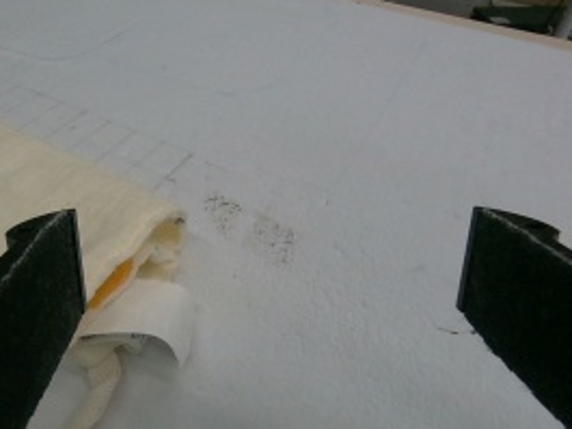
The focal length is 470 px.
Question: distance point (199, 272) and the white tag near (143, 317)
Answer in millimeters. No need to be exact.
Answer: 39

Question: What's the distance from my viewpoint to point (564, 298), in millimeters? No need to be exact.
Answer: 77

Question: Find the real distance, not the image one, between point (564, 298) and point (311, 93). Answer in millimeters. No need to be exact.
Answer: 245

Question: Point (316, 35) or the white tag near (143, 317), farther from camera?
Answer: point (316, 35)

